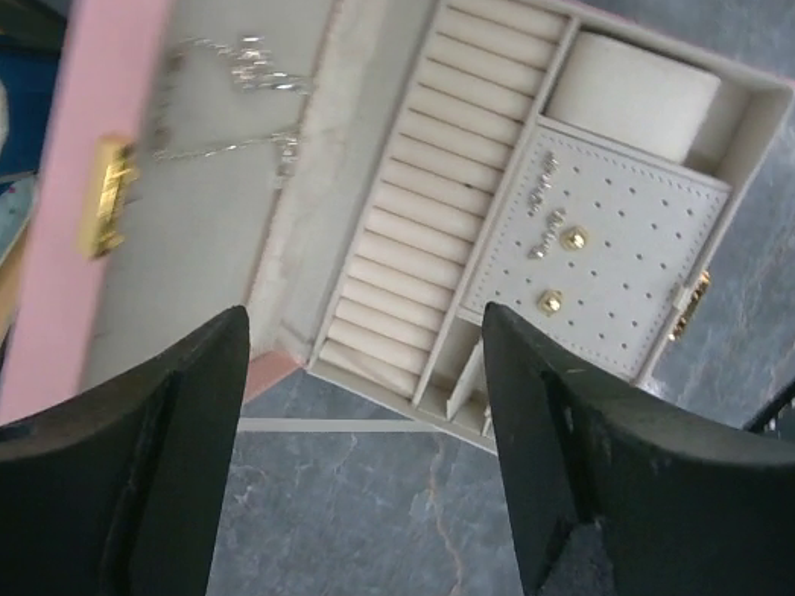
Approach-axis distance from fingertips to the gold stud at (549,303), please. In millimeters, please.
Approx. 91 mm

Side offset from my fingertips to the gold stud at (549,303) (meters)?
Right 0.094 m

